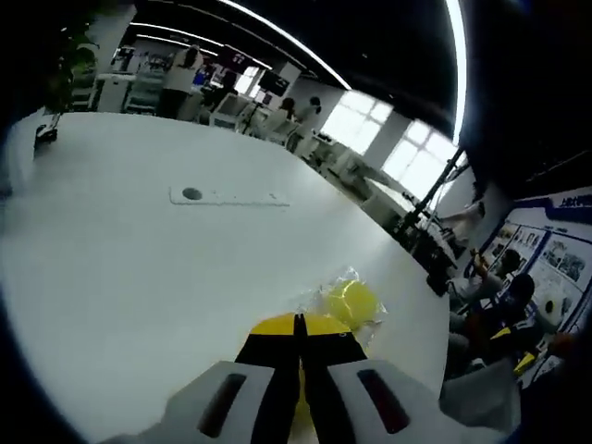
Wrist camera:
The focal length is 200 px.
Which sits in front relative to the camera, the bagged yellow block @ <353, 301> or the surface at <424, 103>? bagged yellow block @ <353, 301>
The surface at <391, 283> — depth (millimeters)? 440
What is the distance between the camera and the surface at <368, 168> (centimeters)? 468.2
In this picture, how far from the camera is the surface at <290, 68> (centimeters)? 520.6
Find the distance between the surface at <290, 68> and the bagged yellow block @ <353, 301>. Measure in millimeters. 7309
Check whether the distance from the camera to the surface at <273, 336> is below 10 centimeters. Yep.
